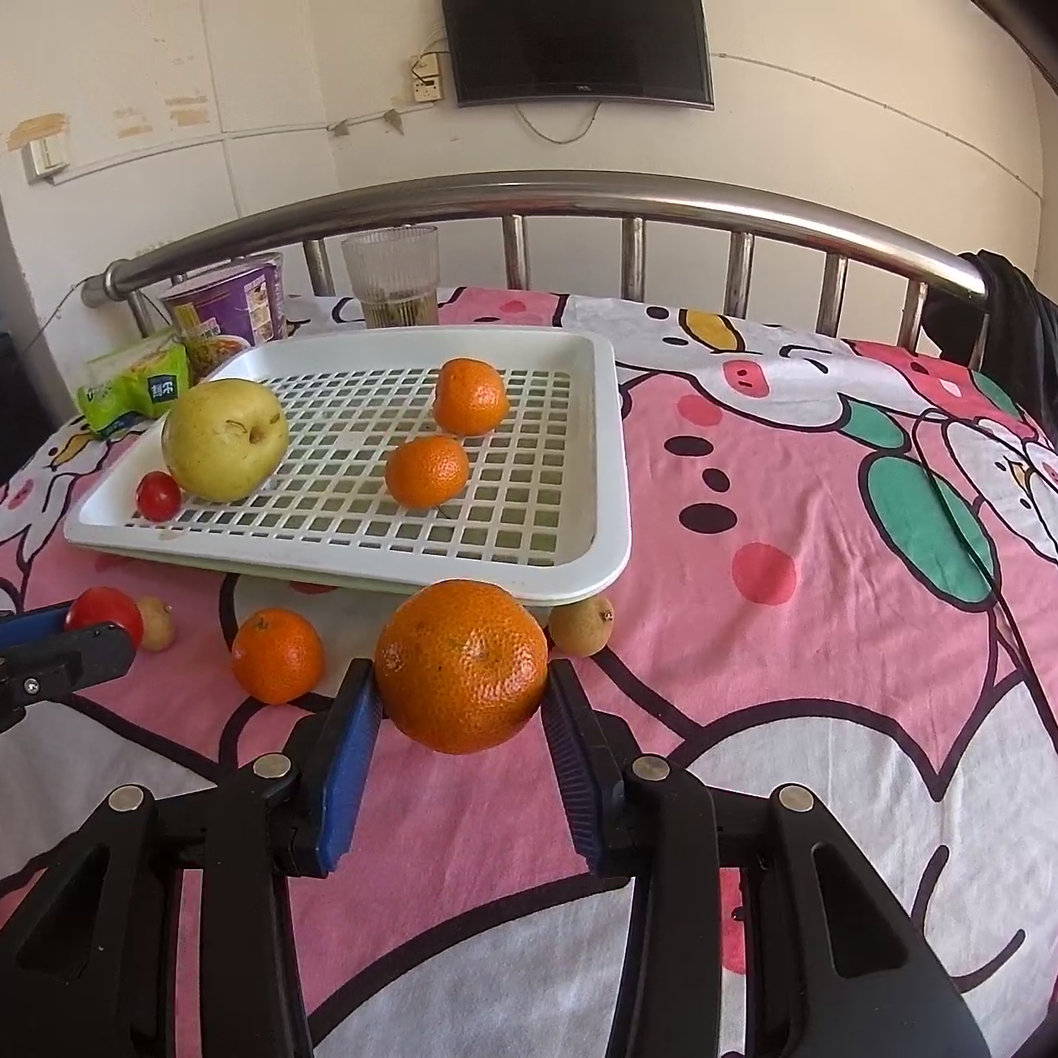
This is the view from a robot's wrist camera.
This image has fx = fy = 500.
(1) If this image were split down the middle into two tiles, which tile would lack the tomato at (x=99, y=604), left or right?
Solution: right
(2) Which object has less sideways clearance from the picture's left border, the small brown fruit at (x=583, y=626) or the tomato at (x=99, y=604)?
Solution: the tomato
